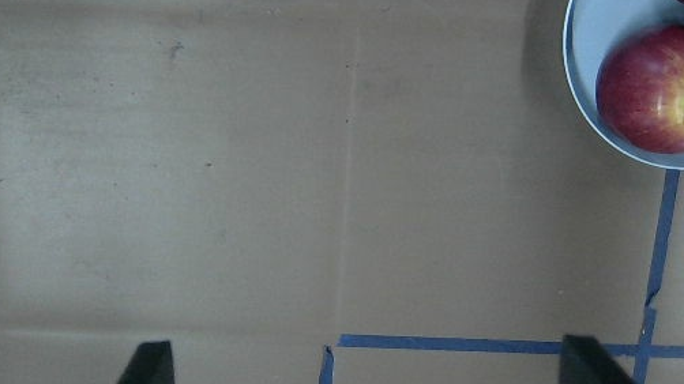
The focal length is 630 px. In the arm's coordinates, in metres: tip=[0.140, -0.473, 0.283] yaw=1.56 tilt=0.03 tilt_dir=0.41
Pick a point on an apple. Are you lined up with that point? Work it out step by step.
Apple: at (669, 91)
Going straight down, the gripper lands at: (330, 161)
Error right in the image: about 0.195 m
Error up in the image: about 0.050 m
Image right, in the arm's axes = (cos(yaw), sin(yaw)) = (cos(1.56), sin(1.56)) = (0.011, 1.000)
Image up, in the arm's axes = (-sin(yaw), cos(yaw)) = (-1.000, 0.011)
Move = error right * image right + error up * image up = 0.195 * (0.011, 1.000) + 0.050 * (-1.000, 0.011) = (-0.048, 0.196) m
New position = tip + move = (0.140, -0.473) + (-0.048, 0.196) = (0.092, -0.277) m
Length of the move = sqrt((-0.048)^2 + 0.196^2) = 0.202 m
Lined up (within 0.02 m)? 0.202 >= 0.02, so no
